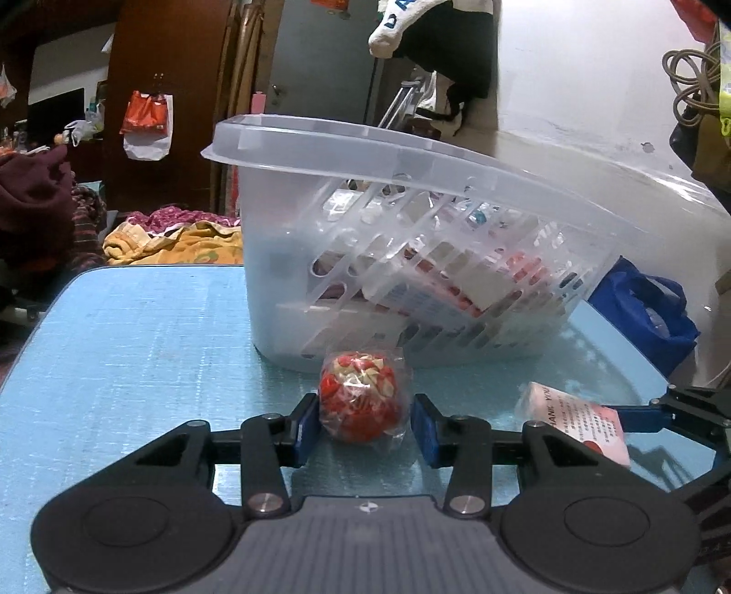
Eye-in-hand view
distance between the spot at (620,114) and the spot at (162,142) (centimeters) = 222.7
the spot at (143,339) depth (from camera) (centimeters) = 18.3
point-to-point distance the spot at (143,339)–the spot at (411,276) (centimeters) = 16.8
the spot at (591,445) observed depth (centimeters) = 14.4
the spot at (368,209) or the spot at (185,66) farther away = spot at (185,66)
